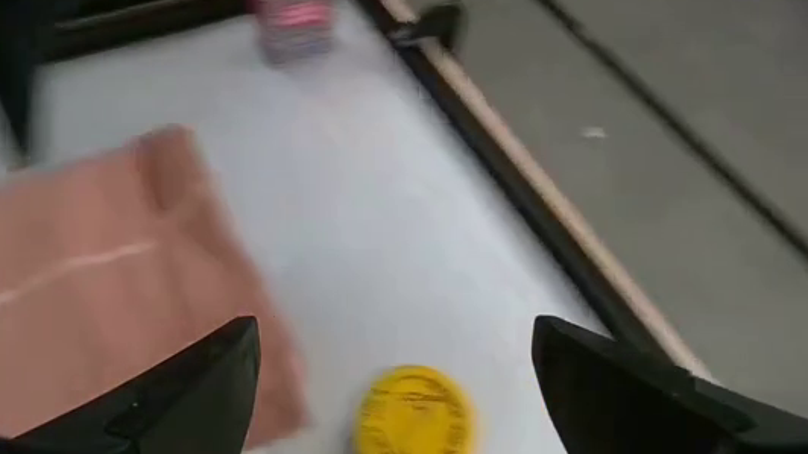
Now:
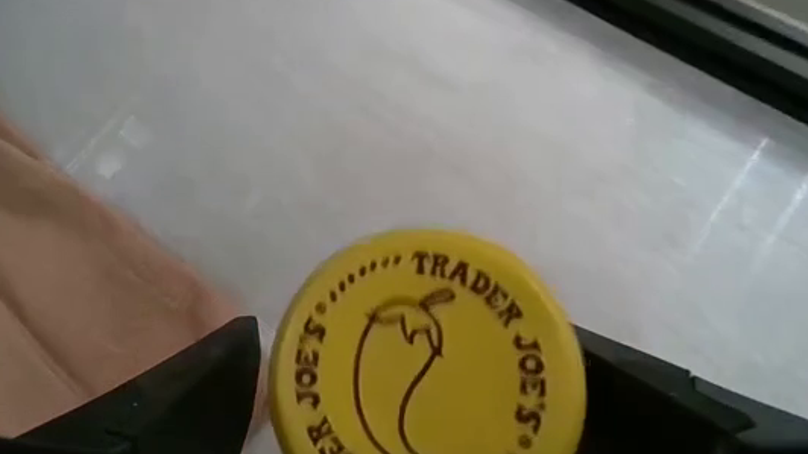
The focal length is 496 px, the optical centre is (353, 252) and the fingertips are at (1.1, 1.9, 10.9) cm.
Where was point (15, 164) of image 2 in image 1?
[217, 224]
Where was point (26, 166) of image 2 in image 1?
[223, 228]
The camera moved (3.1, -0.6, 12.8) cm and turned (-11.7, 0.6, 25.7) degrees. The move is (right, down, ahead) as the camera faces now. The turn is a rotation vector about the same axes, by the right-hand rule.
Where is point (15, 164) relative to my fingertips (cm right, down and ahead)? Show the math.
Same point in image 1: (217, 224)
Lens distortion: small
Corrected for the turn = (217, 224) rotated by (11.7, -0.6, -25.7) degrees = (187, 189)
Shift in x = 187 − 15 = 172 px
Pixels from centre = 187 − 353 = -166 px
Depth = (focal length × move right − pixels from centre × move ahead) ÷ shift = (496 × 3.1 − (-166) × 12.8) ÷ 172 = (1537.6 − (-2124.8)) ÷ 172 = 3662.4 ÷ 172 = 21.3 cm
Right of the camera ≈ -14.7 cm
Down from the camera ≈ -3.8 cm
Offset = (right, down, depth) − fingertips = (-14.7, -3.8, 21.3) − (1.1, 1.9, 10.9) = (-15.8, -5.7, 10.4) cm
Between the fingers? no
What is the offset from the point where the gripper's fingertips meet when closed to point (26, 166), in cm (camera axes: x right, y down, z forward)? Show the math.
Same point in image 1: (223, 228)
Lens distortion: small
Corrected for the turn = (223, 228) rotated by (11.7, -0.6, -25.7) degrees = (195, 190)
Shift in x = 195 − 26 = 169 px
Pixels from centre = 195 − 353 = -158 px
Depth = (focal length × move right − pixels from centre × move ahead) ÷ shift = (496 × 3.1 − (-158) × 12.8) ÷ 169 = (1537.6 − (-2022.4)) ÷ 169 = 3560 ÷ 169 = 21.1 cm
Right of the camera ≈ -14.1 cm
Down from the camera ≈ -3.7 cm
Offset = (right, down, depth) − fingertips = (-14.1, -3.7, 21.1) − (1.1, 1.9, 10.9) = (-15.2, -5.6, 10.2) cm
Between the fingers? no
